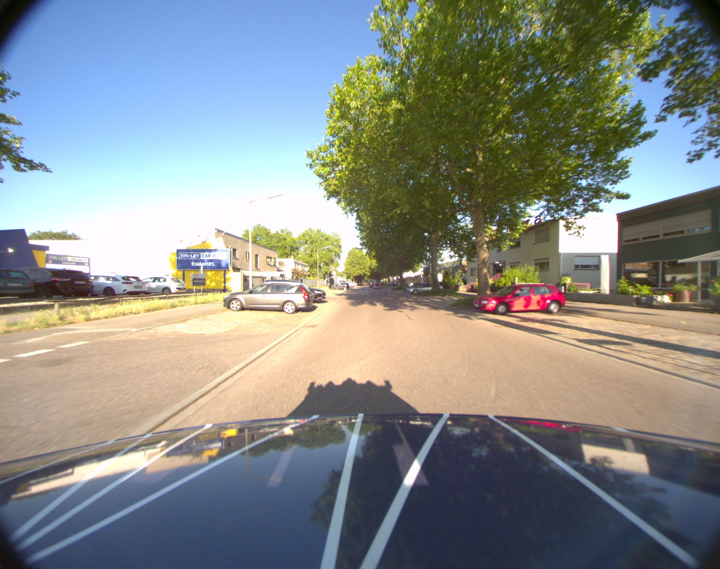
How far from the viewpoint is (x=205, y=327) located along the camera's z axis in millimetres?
9122

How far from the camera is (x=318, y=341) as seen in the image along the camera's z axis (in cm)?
755

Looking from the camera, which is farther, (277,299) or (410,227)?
(410,227)

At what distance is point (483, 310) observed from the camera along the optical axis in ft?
40.8

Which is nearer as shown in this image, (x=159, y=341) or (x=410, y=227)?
(x=159, y=341)

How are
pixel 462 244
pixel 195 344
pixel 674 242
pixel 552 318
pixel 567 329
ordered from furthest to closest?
pixel 462 244 > pixel 674 242 > pixel 552 318 > pixel 567 329 > pixel 195 344

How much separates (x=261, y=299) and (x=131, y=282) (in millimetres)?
10295

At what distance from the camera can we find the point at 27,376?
175 inches

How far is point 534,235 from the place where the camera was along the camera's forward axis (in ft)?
96.6

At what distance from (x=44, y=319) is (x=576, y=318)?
19.4 metres

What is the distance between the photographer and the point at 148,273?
28027mm

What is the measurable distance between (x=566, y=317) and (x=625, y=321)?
1.84m

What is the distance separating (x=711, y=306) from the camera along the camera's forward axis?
1168 cm

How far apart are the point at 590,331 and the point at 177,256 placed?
34.0 m

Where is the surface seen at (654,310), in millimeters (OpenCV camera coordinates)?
(13991, 1115, 12052)

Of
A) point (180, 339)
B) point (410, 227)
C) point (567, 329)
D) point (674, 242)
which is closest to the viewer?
point (180, 339)

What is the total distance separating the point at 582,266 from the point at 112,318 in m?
40.3

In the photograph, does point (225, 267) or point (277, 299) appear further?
point (225, 267)

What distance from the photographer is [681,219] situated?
15719 mm

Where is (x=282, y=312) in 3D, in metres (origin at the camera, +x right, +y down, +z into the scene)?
(-4.22, 1.35, 13.50)

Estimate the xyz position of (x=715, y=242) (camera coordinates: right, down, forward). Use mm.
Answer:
(19777, -2481, 14105)

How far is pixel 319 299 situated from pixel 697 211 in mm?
23572

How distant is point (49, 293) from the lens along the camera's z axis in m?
12.3
